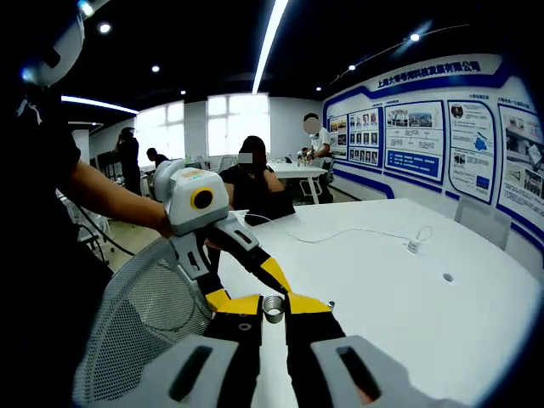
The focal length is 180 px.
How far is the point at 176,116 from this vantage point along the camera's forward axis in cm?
377.3

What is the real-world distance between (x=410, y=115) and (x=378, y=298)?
2653mm

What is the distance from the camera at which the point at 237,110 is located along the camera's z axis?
404.4cm

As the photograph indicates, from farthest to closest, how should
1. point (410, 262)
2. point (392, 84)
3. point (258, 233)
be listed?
point (392, 84), point (258, 233), point (410, 262)

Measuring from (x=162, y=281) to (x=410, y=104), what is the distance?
116.50 inches

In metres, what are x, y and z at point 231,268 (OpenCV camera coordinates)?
(-0.112, 0.148, 0.434)

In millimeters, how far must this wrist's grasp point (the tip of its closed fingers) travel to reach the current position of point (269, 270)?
62

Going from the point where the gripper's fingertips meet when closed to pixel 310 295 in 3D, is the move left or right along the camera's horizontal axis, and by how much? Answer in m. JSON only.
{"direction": "right", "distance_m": 0.070}

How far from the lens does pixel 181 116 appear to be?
3800mm

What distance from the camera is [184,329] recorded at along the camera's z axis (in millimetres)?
234

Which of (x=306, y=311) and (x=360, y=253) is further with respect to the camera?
(x=360, y=253)

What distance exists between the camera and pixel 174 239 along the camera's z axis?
0.182m

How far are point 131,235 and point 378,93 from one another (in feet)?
15.324

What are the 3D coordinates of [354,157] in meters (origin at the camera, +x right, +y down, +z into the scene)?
(1.647, -1.105, 3.384)

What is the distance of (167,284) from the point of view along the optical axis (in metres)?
0.257

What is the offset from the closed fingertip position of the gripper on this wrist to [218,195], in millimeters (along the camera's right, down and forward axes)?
(-67, -79, 69)

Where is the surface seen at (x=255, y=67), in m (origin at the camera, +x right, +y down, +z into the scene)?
(-0.413, -2.972, 2.838)

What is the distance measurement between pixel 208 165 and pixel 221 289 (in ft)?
15.037

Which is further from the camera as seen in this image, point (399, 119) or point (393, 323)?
point (399, 119)

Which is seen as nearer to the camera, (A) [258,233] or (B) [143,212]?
(B) [143,212]

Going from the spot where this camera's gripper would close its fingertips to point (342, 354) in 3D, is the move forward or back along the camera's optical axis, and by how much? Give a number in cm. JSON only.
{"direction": "back", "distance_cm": 8.0}

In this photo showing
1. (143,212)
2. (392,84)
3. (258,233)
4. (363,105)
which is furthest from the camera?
(363,105)

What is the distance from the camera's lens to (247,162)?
45.22 inches

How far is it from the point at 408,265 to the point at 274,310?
0.475 m

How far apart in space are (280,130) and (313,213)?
4.138 m

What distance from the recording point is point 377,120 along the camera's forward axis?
240.6 centimetres

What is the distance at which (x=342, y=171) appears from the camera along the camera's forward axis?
3993mm
